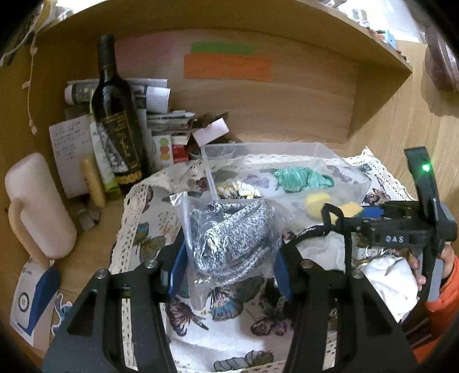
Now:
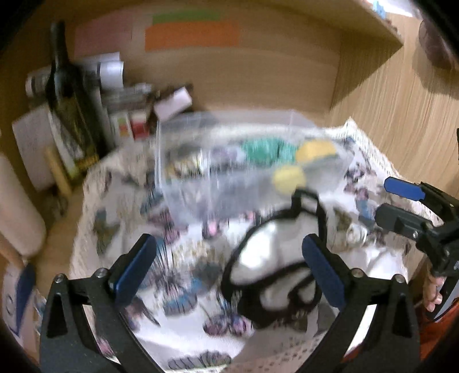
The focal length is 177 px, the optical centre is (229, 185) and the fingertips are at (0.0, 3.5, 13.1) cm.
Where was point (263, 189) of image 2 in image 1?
[295, 212]
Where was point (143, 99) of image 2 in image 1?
[185, 123]
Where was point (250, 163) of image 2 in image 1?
[283, 188]
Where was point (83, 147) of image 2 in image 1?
[127, 161]
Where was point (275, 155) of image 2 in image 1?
[304, 182]
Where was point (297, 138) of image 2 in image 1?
[320, 167]
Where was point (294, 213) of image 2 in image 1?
[324, 232]
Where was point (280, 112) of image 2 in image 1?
[306, 144]
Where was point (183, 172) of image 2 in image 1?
[226, 194]
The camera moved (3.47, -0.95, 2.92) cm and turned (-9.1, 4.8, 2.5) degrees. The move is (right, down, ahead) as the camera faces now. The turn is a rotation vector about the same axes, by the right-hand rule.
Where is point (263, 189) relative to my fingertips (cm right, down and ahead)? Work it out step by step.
Same point in image 1: (295, 212)
Lens distortion: too large to triangulate
Depth ≈ 19.2 cm
Right of the camera = (x − centre x) × depth / focal length = (263 − 229) × 19.2 / 177 = 3.7 cm
Down from the camera = (y − centre y) × depth / focal length = (189 − 185) × 19.2 / 177 = 0.4 cm
From the fingertips = (right, down, depth) − fingertips = (3.7, 0.4, 19.2) − (0.0, 3.5, 13.1) = (3.7, -3.1, 6.1) cm
Would the fingertips close on that exact spot? no
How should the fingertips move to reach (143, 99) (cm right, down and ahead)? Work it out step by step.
Same point in image 1: (185, 123)
Lens distortion: too large to triangulate
Depth ≈ 24.0 cm
Right of the camera ≈ -14.2 cm
Down from the camera ≈ -14.2 cm
From the fingertips = (right, down, depth) − fingertips = (-14.2, -14.2, 24.0) − (0.0, 3.5, 13.1) = (-14.2, -17.7, 10.9) cm
Would the fingertips close on that exact spot? no
